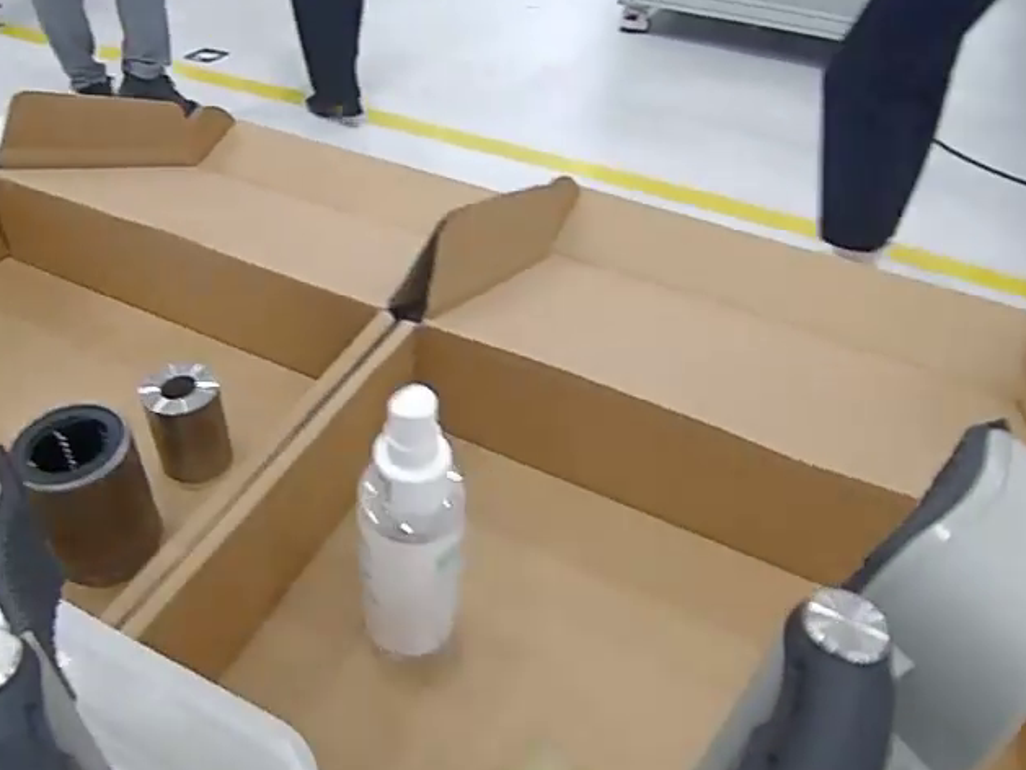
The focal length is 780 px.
If a finger tracing straight across the picture must touch the small white spray bottle near (411, 495) before the short metal cylinder near (186, 405), does it start from the left or right? right
If the arm adds an item to the right end of the row formed by the short metal cylinder near (186, 405) and the small white spray bottle near (411, 495), which one does it go next to, the short metal cylinder near (186, 405) or the small white spray bottle near (411, 495)? the small white spray bottle
